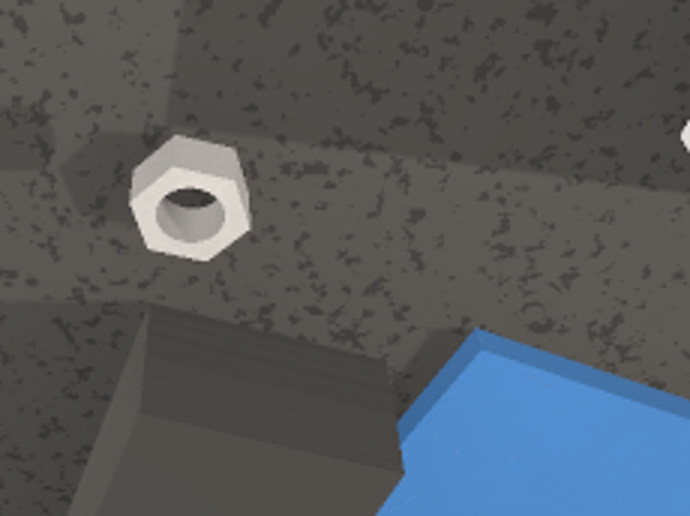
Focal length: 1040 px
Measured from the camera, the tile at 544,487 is 0.206 m away.
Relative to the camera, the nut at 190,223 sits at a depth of 0.159 m.
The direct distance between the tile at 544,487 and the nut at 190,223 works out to 0.091 m.
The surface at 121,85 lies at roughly 0.147 m from the camera.
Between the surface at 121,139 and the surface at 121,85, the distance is 0.009 m.
